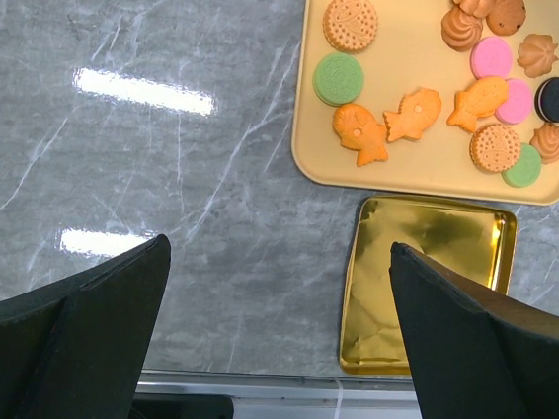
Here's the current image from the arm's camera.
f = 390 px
**Question:** In the image, does the tray @ column 408, row 57 appear to the left of the gripper?
**Answer:** No

**Question:** With the tan cookie @ column 351, row 20 as reference, answer right or left: where is the black cookie @ column 557, row 104 in the image?
**Answer:** Right

**Question:** In the direction the gripper is pointing, would moving 17 centimetres take the fingertips beyond the black cookie @ column 557, row 104?
**Answer:** No

**Question:** The pink disc @ column 491, row 56 needs to end up where the black cookie @ column 557, row 104 is; how far left/right, up/down and forward/back should it go by the camera's axes? In cm, please.
**Answer:** 7.6 centimetres to the right, 4.2 centimetres down, 1.6 centimetres forward

**Question:** Down or up in the picture: which way must the tan cookie @ column 351, row 20 go to end up at the black cookie @ column 557, row 104?
**Answer:** Down

